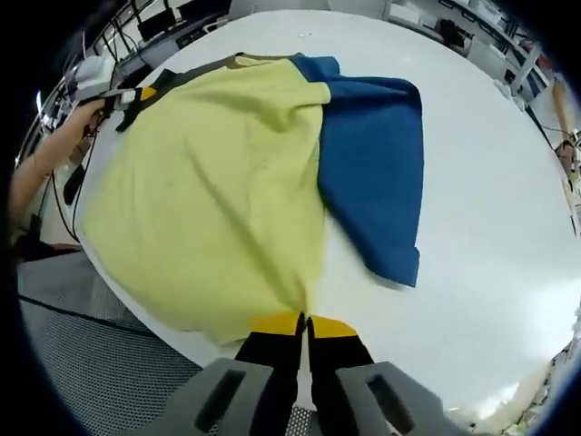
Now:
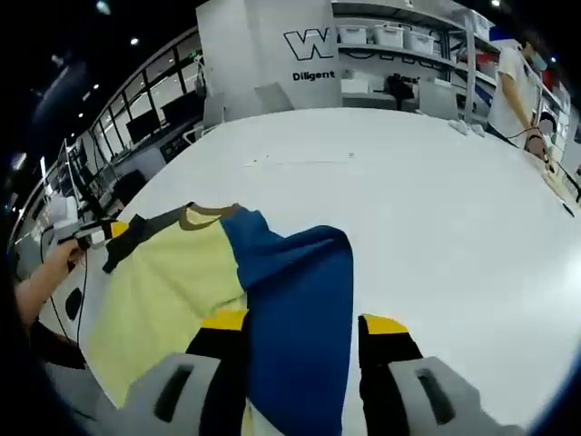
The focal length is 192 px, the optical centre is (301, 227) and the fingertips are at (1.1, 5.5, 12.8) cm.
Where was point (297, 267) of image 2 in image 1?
[371, 102]
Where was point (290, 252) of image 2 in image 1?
[367, 86]
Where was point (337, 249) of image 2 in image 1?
[407, 102]
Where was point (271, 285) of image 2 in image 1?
[346, 108]
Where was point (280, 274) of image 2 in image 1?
[356, 101]
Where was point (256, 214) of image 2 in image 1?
[326, 59]
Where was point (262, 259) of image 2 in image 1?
[342, 83]
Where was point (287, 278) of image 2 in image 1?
[360, 108]
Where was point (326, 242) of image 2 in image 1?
[400, 93]
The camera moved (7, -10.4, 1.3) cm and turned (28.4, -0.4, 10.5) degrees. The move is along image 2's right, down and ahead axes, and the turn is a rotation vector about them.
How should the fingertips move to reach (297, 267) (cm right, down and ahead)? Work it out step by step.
Same point in image 1: (371, 102)
Lens distortion: too large to triangulate
Depth ≈ 20.5 cm
Right of the camera = (x - centre x) · depth / focal length = (297 - 301) · 20.5 / 192 = -0.4 cm
Down from the camera = (y - centre y) · depth / focal length = (267 - 227) · 20.5 / 192 = 4.3 cm
From the fingertips = (right, down, depth) - fingertips = (-0.4, 4.3, 20.5) - (1.1, 5.5, 12.8) = (-1.5, -1.2, 7.7) cm
Would closing now pinch that exact spot? no
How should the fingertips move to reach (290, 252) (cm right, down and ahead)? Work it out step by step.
Same point in image 1: (367, 86)
Lens distortion: too large to triangulate
Depth ≈ 21.4 cm
Right of the camera = (x - centre x) · depth / focal length = (290 - 301) · 21.4 / 192 = -1.2 cm
Down from the camera = (y - centre y) · depth / focal length = (252 - 227) · 21.4 / 192 = 2.8 cm
From the fingertips = (right, down, depth) - fingertips = (-1.2, 2.8, 21.4) - (1.1, 5.5, 12.8) = (-2.3, -2.7, 8.6) cm
Would closing now pinch that exact spot? no
